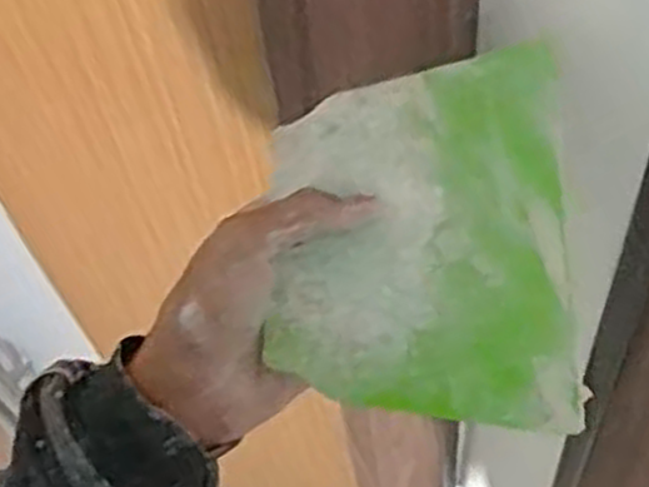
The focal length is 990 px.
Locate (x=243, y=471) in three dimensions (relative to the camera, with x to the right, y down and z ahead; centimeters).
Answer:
(-16.5, 46.7, 202.7)

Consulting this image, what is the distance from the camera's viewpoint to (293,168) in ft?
1.445

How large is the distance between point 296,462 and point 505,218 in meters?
1.705

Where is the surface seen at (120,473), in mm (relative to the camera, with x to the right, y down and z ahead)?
(-82, 93, 401)

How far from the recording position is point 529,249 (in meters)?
0.409

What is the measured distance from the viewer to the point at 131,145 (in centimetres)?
91.0

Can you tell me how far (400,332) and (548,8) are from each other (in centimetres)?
18.3

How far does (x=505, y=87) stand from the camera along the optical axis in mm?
430

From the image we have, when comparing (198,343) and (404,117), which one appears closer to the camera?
(198,343)

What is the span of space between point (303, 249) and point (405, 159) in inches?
2.35

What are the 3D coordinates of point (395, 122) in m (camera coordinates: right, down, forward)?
(0.032, -0.054, 0.439)

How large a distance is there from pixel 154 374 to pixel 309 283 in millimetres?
73

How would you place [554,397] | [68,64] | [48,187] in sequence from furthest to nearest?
[48,187] → [68,64] → [554,397]

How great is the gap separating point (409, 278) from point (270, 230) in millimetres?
62

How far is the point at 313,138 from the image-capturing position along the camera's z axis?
1.456ft

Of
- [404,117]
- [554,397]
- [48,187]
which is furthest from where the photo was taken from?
[48,187]

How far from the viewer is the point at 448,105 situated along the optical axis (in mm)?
436

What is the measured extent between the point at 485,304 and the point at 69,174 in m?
0.636

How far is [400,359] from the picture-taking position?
0.401m

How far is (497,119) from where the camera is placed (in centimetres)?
42.5

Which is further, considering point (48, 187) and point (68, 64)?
point (48, 187)

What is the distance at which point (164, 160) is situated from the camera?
0.907 metres

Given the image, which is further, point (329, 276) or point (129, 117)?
point (129, 117)
